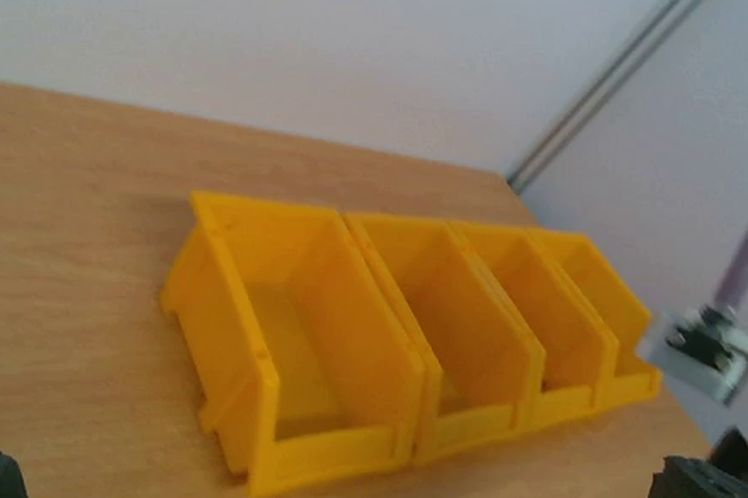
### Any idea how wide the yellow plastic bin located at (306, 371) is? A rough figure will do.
~5 inches

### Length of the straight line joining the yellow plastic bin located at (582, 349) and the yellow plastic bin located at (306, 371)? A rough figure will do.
~11 inches

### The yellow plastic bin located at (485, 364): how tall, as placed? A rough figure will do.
~3 inches

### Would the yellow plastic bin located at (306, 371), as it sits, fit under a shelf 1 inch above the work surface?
no

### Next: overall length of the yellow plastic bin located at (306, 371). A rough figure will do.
~7 inches

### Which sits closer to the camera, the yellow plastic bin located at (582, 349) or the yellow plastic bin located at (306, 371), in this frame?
the yellow plastic bin located at (306, 371)

